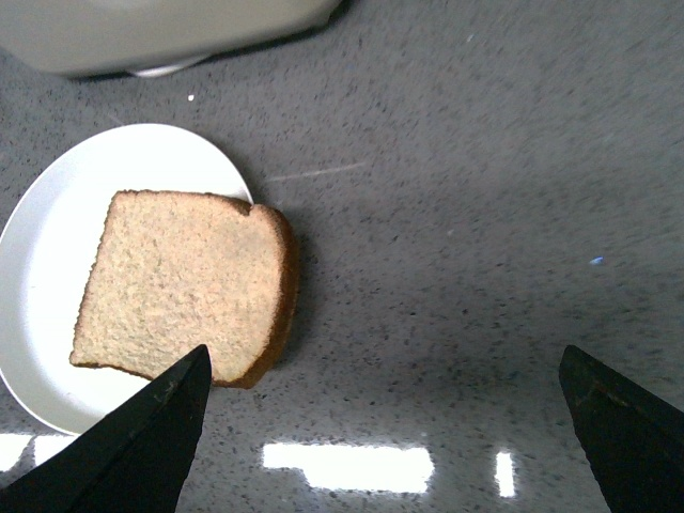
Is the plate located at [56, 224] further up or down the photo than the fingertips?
up
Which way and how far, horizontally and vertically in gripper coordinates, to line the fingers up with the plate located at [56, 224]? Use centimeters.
left 19.9 centimetres; down 5.0 centimetres
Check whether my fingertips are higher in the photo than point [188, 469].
yes
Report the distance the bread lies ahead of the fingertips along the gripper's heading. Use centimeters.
approximately 11.4 centimetres
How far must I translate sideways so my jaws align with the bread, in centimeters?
left 8.6 centimetres
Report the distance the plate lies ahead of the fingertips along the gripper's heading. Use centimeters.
approximately 17.9 centimetres
